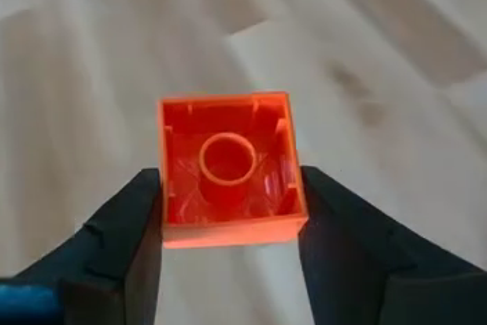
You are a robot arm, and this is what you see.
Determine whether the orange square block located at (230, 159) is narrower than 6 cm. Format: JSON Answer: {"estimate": true}
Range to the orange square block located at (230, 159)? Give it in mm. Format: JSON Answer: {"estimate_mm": 103}
